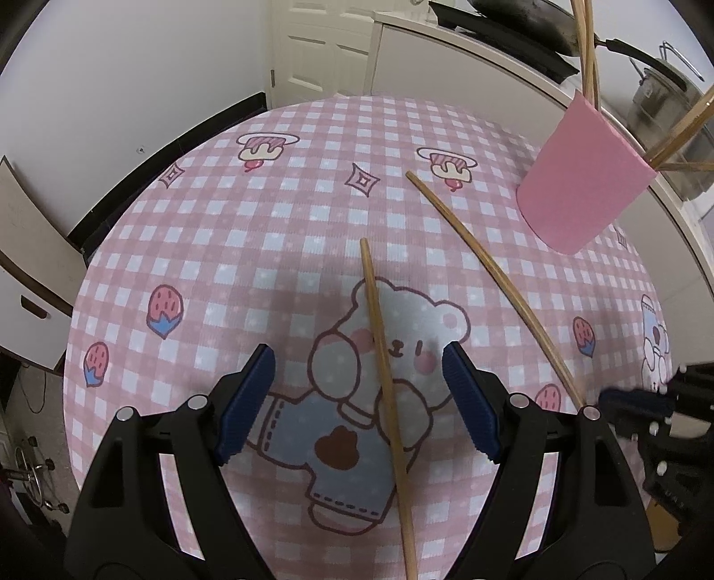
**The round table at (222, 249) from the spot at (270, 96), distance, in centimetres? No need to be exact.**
162 centimetres

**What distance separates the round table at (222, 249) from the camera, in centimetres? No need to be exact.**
15 centimetres

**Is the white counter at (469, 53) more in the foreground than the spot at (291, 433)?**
no

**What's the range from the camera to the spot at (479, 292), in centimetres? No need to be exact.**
15 centimetres

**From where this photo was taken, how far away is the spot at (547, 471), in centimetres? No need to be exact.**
10 centimetres

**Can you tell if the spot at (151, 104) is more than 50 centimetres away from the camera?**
yes

